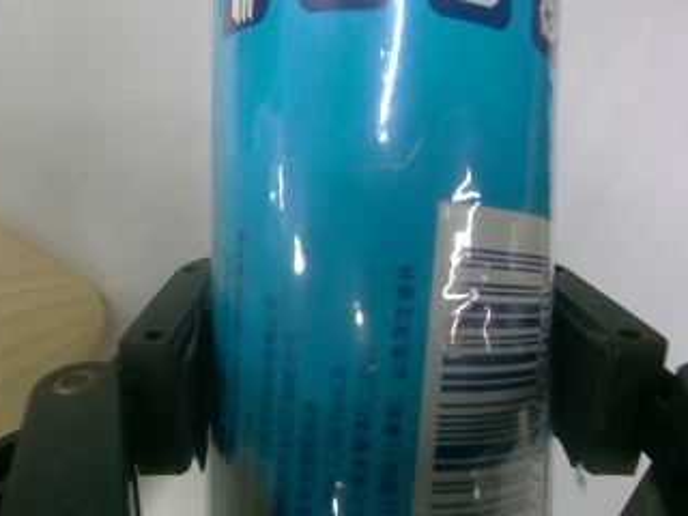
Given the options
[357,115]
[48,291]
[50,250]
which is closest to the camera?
[357,115]

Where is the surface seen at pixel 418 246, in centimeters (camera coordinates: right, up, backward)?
(1.0, 0.2, -6.2)

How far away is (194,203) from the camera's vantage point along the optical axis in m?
0.191

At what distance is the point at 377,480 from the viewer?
63 millimetres

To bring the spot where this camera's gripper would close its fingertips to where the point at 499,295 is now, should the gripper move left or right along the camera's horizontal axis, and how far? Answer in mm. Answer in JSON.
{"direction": "right", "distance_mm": 18}

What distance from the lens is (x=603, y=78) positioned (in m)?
0.215

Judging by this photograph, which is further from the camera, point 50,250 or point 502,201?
point 50,250

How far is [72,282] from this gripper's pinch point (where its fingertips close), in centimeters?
12.1

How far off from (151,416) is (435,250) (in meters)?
0.048

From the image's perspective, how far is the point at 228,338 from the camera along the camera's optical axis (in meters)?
0.072

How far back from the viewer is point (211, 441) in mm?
78

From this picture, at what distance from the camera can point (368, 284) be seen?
0.203 feet

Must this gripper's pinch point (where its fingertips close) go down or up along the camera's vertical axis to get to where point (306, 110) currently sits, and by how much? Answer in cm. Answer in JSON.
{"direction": "up", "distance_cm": 2.7}

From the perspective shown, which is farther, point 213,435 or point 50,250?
point 50,250

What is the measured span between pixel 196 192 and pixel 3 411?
103 mm

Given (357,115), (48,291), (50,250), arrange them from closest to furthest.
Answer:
1. (357,115)
2. (48,291)
3. (50,250)

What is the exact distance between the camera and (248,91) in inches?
2.65

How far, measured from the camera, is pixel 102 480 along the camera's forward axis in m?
0.048

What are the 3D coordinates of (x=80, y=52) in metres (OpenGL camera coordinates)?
(-0.106, 0.083, -0.181)

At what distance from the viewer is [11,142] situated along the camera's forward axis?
0.178 m

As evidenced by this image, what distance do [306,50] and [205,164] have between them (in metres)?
0.139

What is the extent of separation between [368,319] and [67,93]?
181 millimetres

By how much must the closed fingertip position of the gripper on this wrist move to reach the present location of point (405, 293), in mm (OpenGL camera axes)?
(4, 3, 52)

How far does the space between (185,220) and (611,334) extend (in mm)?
162

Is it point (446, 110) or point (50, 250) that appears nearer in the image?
point (446, 110)

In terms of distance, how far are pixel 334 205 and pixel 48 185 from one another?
16.9 centimetres

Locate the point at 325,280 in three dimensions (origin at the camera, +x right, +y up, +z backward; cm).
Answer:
(-0.3, -0.3, -6.3)
